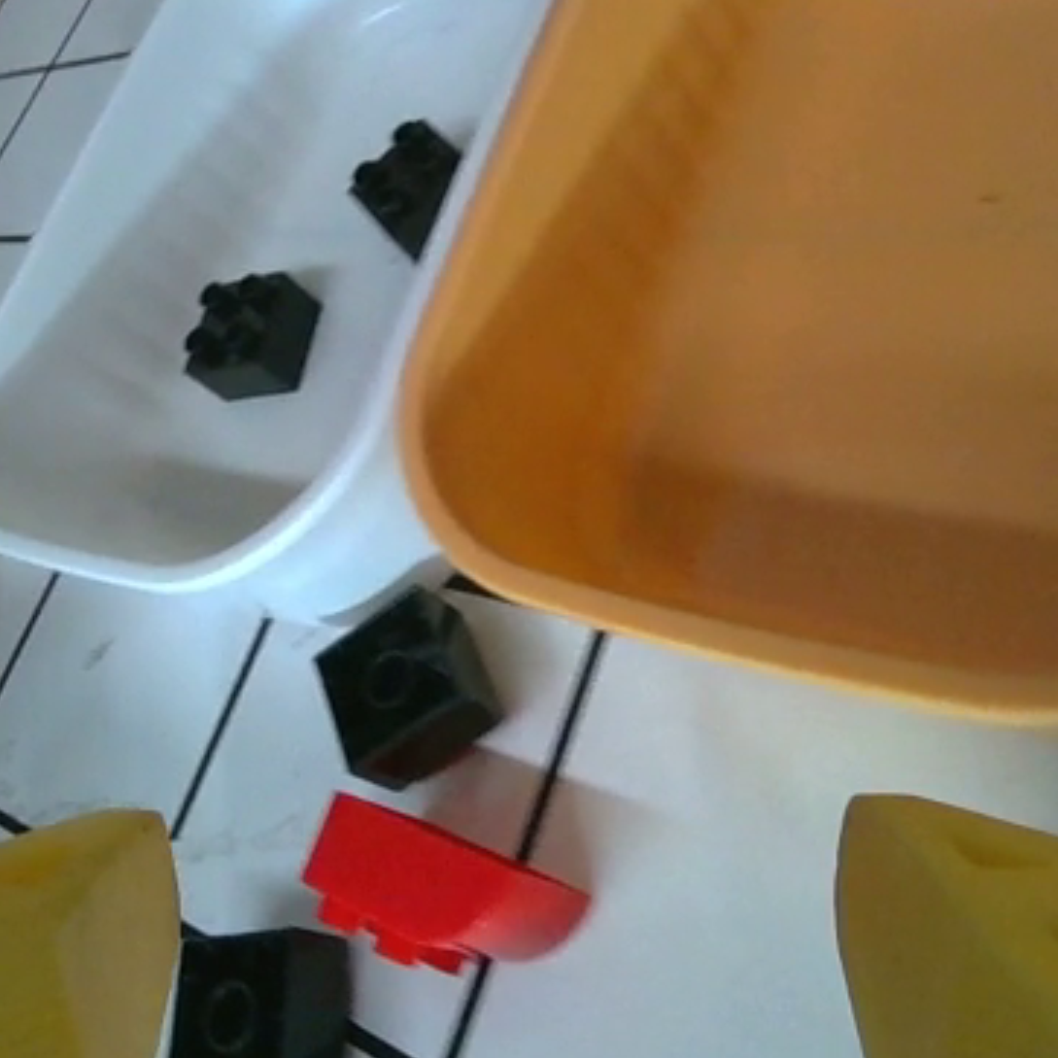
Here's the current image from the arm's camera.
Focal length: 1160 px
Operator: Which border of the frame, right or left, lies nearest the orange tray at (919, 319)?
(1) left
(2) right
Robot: (2)
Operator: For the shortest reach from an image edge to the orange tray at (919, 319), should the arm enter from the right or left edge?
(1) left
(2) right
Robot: (2)
